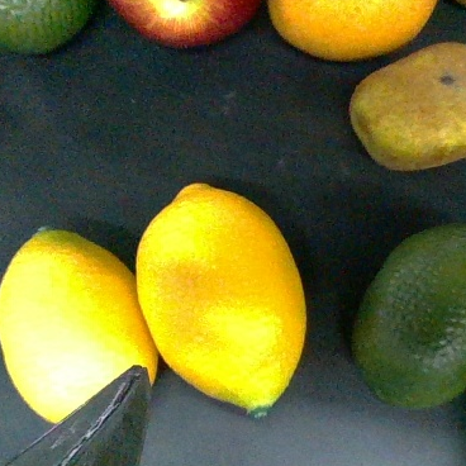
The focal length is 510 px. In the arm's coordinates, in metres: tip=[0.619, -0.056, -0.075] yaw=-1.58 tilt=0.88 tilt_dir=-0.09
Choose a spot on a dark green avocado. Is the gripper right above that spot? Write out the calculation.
Dark green avocado: at (431, 314)
Going straight down, the gripper lands at: (297, 426)
Offset right in the image ≈ 0.046 m
Offset up in the image ≈ 0.038 m
Image right, in the arm's axes = (cos(yaw), sin(yaw)) = (cos(-1.58), sin(-1.58)) = (-0.009, -1.000)
Image up, in the arm's axes = (-sin(yaw), cos(yaw)) = (1.000, -0.009)
Move = offset right × image right + offset up × image up = 0.046 × (-0.009, -1.000) + 0.038 × (1.000, -0.009) = (0.038, -0.046) m
Target = tip + move = (0.619, -0.056) + (0.038, -0.046) = (0.657, -0.102) m
Length of the move = √(0.038² + (-0.046)²) = 0.060 m
Lined up (within 0.02 m)? 0.060 ≥ 0.02, so no
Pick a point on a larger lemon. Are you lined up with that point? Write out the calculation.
Larger lemon: at (219, 295)
Going straight down, the gripper lands at: (297, 426)
Offset right in the image ≈ -0.033 m
Offset up in the image ≈ 0.044 m
Image right, in the arm's axes = (cos(yaw), sin(yaw)) = (cos(-1.58), sin(-1.58)) = (-0.009, -1.000)
Image up, in the arm's axes = (-sin(yaw), cos(yaw)) = (1.000, -0.009)
Move = offset right × image right + offset up × image up = -0.033 × (-0.009, -1.000) + 0.044 × (1.000, -0.009) = (0.044, 0.033) m
Target = tip + move = (0.619, -0.056) + (0.044, 0.033) = (0.663, -0.023) m
Length of the move = √(0.044² + 0.033²) = 0.055 m
Lined up (within 0.02 m)? 0.055 ≥ 0.02, so no
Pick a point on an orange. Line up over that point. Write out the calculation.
Orange: at (355, 1)
Going straight down, the gripper lands at: (297, 426)
Offset right in the image ≈ 0.017 m
Offset up in the image ≈ 0.181 m
Image right, in the arm's axes = (cos(yaw), sin(yaw)) = (cos(-1.58), sin(-1.58)) = (-0.009, -1.000)
Image up, in the arm's axes = (-sin(yaw), cos(yaw)) = (1.000, -0.009)
Move = offset right × image right + offset up × image up = 0.017 × (-0.009, -1.000) + 0.181 × (1.000, -0.009) = (0.181, -0.019) m
Target = tip + move = (0.619, -0.056) + (0.181, -0.019) = (0.800, -0.075) m
Length of the move = √(0.181² + (-0.019)²) = 0.182 m
Lined up before the move (within 0.02 m)? 0.182 ≥ 0.02, so no
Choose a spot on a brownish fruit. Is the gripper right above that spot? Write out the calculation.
Brownish fruit: at (427, 105)
Going straight down, the gripper lands at: (297, 426)
Offset right in the image ≈ 0.050 m
Offset up in the image ≈ 0.132 m
Image right, in the arm's axes = (cos(yaw), sin(yaw)) = (cos(-1.58), sin(-1.58)) = (-0.009, -1.000)
Image up, in the arm's axes = (-sin(yaw), cos(yaw)) = (1.000, -0.009)
Move = offset right × image right + offset up × image up = 0.050 × (-0.009, -1.000) + 0.132 × (1.000, -0.009) = (0.132, -0.051) m
Target = tip + move = (0.619, -0.056) + (0.132, -0.051) = (0.751, -0.107) m
Length of the move = √(0.132² + (-0.051)²) = 0.142 m
Lined up (within 0.02 m)? 0.142 ≥ 0.02, so no
